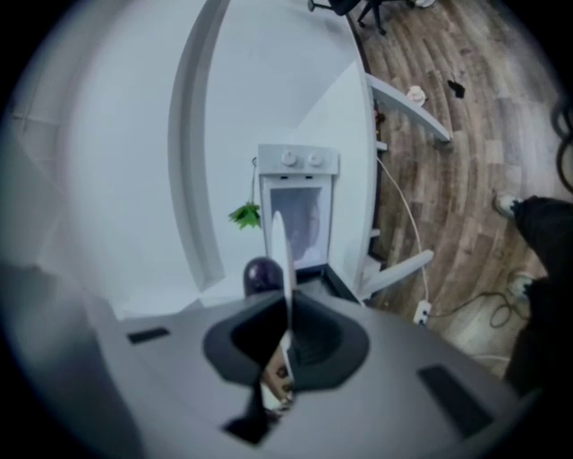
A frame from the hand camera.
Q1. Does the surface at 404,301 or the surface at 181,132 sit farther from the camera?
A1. I think the surface at 404,301.

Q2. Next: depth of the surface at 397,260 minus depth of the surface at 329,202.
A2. About 40.4 cm further away.

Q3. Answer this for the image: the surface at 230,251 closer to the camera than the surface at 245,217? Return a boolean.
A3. False

